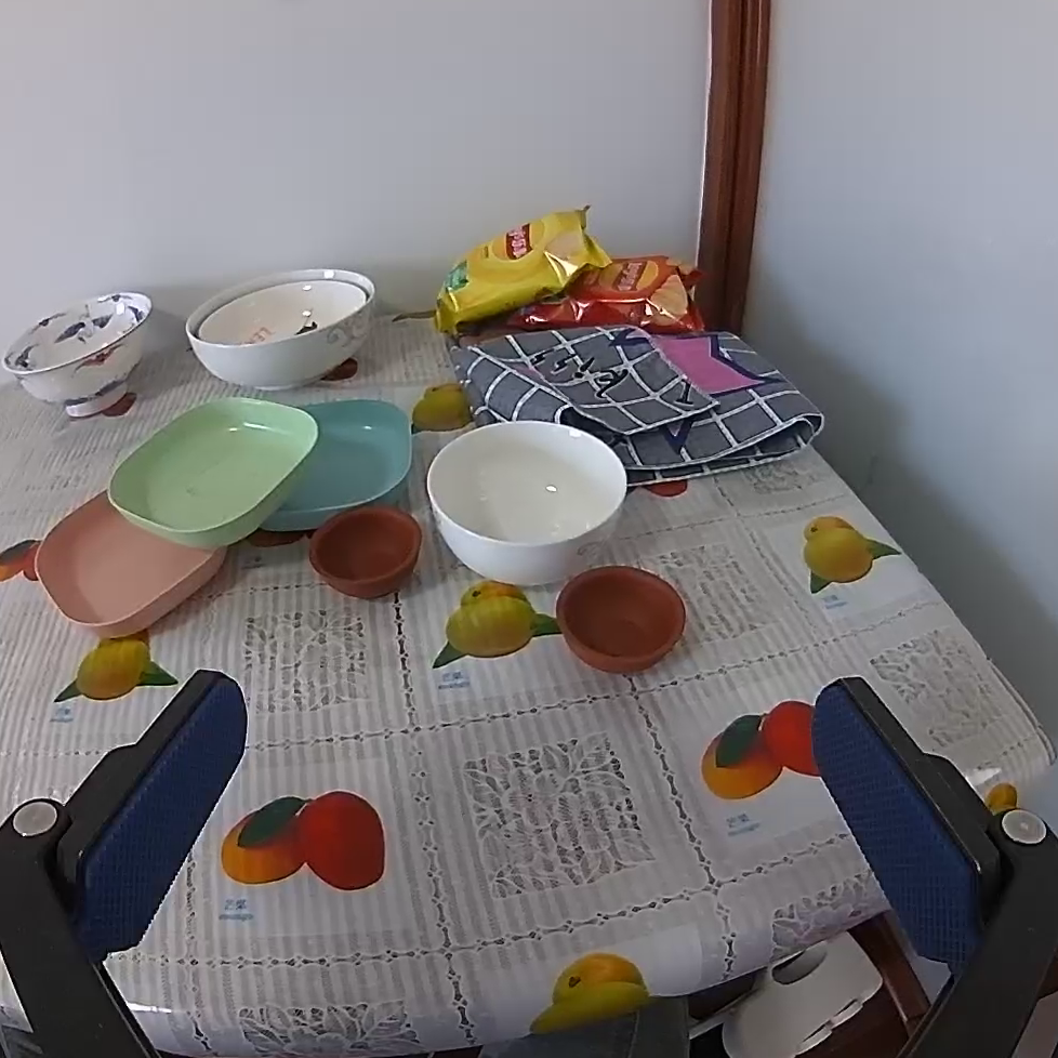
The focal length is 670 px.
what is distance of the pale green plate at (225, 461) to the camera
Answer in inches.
roughly 18.1 in
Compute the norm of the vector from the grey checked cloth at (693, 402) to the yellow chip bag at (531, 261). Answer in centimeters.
roughly 22.5 cm
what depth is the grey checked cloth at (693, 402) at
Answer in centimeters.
roughly 53.1 cm
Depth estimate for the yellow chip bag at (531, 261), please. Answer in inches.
roughly 24.8 in
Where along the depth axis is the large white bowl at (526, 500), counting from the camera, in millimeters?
roughly 445 mm
